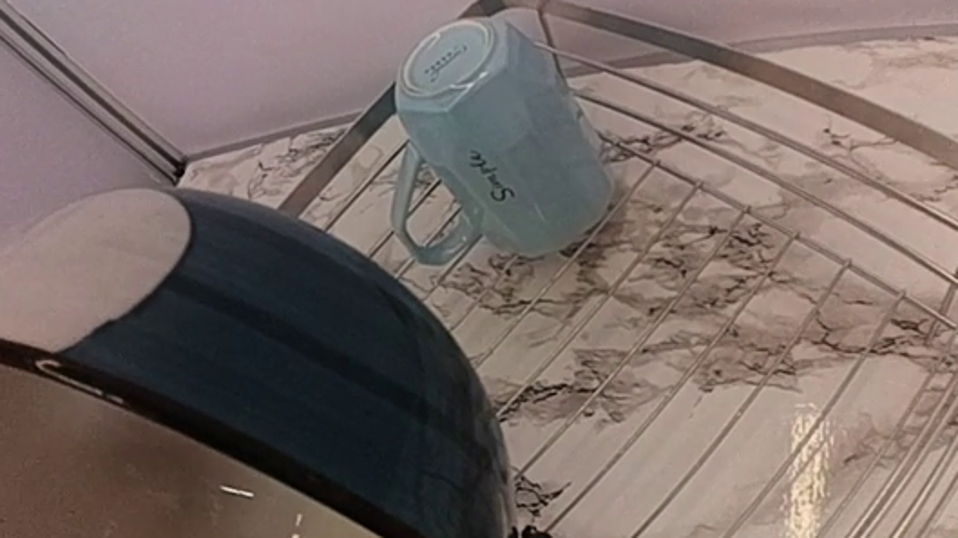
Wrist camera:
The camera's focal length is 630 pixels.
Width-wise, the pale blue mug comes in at 90 mm.
